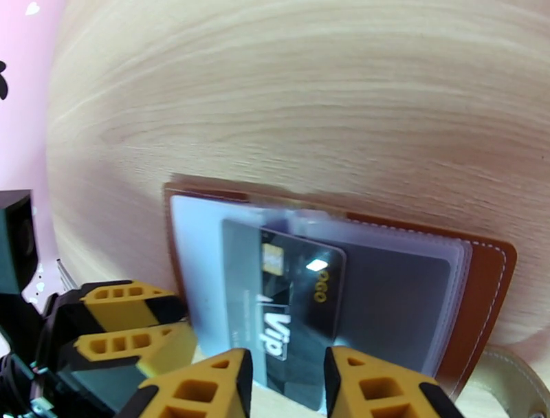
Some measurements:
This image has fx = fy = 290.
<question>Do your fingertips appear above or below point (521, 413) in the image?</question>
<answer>Above</answer>
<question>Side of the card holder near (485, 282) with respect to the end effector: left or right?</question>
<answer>Right</answer>
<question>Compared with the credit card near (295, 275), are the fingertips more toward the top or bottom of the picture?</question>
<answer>Bottom</answer>
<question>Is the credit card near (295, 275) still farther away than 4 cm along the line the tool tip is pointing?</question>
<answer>No</answer>
